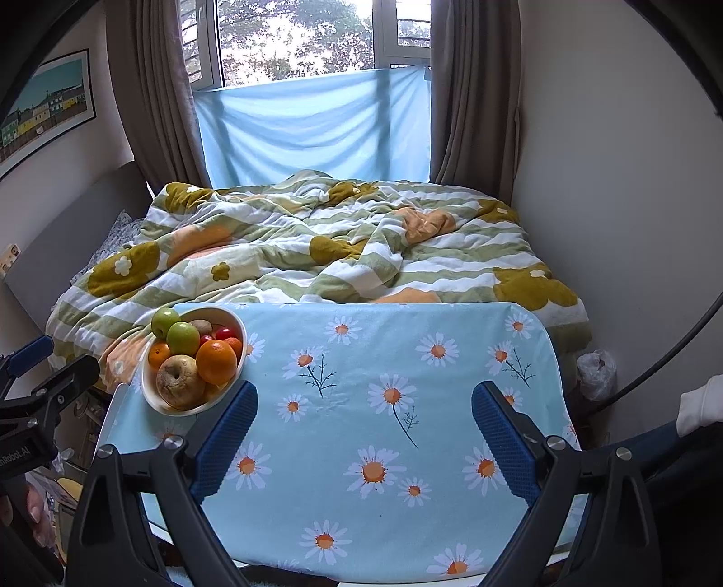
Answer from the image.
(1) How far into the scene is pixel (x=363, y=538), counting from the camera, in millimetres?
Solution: 221 millimetres
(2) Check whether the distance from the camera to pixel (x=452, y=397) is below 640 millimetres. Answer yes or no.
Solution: Yes
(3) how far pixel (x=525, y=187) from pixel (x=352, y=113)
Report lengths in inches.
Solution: 37.8 inches
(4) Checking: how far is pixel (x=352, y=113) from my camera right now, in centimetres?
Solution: 121.0 centimetres
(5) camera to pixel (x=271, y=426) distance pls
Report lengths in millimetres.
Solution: 319 millimetres
